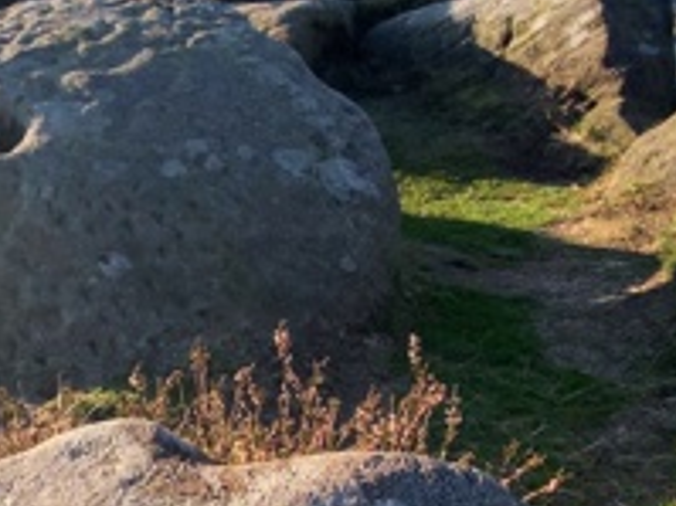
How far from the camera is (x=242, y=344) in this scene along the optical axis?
30.7 ft

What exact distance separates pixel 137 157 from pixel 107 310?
4.86 ft

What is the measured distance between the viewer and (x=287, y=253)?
9942mm

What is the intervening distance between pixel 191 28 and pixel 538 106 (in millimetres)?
8831

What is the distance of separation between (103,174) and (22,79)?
1.58m

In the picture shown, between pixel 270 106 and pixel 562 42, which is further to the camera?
pixel 562 42

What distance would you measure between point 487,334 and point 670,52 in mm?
10202

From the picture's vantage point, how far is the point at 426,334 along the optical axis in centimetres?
1078

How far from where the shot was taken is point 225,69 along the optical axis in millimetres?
10957

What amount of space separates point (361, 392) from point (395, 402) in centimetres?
46

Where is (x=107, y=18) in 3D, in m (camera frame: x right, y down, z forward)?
(-2.40, -2.43, 11.38)

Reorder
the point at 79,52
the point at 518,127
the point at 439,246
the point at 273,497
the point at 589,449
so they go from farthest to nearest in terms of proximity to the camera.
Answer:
1. the point at 518,127
2. the point at 439,246
3. the point at 79,52
4. the point at 589,449
5. the point at 273,497

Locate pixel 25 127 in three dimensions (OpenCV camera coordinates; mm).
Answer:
(-2892, -1182, 9980)

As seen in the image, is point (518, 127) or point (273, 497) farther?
point (518, 127)

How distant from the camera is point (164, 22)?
37.8ft

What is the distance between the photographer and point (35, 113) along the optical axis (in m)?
9.97

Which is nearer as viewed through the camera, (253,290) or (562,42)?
(253,290)

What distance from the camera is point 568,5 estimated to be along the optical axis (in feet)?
64.8

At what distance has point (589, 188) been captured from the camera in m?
16.9

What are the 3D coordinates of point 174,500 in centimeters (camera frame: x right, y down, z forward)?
(-65, 100, 435)

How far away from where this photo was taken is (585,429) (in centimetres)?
939

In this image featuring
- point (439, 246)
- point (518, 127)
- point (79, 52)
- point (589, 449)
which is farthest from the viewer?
point (518, 127)

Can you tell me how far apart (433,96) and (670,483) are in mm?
12551
